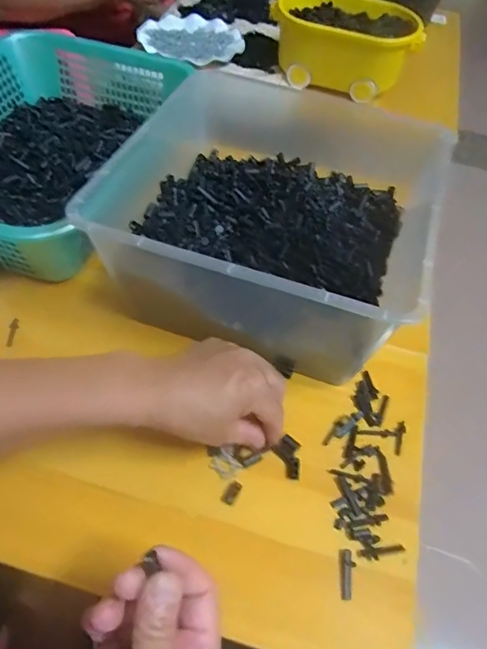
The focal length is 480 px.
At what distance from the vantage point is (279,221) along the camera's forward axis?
535mm

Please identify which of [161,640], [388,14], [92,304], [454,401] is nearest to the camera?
[161,640]

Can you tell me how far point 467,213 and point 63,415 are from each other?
1.577 meters

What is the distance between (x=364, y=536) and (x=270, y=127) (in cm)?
57.4

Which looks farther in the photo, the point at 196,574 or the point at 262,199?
the point at 262,199

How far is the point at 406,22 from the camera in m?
0.796

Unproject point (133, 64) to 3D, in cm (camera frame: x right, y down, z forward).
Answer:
(-15.7, -37.2, 69.5)

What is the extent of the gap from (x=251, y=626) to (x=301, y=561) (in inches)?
2.33

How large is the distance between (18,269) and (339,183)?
37.9 centimetres

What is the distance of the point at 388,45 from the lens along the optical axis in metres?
0.754

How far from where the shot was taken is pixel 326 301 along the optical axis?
359mm

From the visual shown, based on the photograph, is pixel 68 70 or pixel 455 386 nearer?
pixel 68 70

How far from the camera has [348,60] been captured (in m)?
0.792

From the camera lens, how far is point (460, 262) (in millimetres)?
1563

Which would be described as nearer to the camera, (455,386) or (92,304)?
(92,304)

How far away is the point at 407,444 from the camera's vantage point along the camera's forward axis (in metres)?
0.445

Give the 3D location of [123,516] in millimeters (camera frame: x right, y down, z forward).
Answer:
(-97, 155, 388)

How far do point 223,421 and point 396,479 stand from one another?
16.9 cm

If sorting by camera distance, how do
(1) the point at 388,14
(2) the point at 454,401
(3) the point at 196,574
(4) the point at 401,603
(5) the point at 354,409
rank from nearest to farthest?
(3) the point at 196,574 < (4) the point at 401,603 < (5) the point at 354,409 < (1) the point at 388,14 < (2) the point at 454,401

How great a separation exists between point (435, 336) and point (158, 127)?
4.145ft

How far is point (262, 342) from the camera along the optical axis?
18.45 inches

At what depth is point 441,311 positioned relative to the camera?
155.5 cm

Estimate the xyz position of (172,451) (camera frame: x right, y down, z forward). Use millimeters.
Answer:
(-62, 110, 418)
